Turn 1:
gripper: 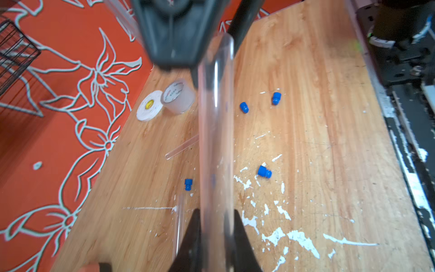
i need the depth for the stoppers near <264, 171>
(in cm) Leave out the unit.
25.3
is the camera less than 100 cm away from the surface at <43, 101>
Yes
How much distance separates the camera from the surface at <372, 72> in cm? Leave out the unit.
25.9
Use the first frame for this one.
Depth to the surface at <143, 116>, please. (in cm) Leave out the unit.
52.6
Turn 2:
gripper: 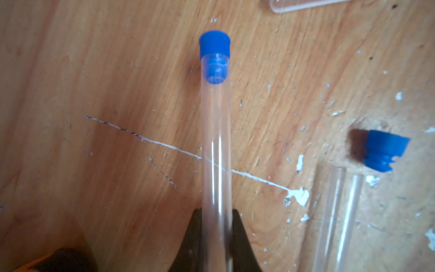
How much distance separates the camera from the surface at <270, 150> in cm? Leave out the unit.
10.3
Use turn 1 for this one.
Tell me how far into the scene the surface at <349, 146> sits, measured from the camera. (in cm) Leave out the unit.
22.4
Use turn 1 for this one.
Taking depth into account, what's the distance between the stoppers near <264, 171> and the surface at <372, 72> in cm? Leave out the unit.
24.2
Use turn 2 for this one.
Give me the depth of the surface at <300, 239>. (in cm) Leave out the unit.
10.0
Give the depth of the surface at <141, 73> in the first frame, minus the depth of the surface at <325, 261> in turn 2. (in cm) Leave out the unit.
61.0
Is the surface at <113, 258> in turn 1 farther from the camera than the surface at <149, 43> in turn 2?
Yes
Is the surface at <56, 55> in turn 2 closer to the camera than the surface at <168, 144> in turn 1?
Yes
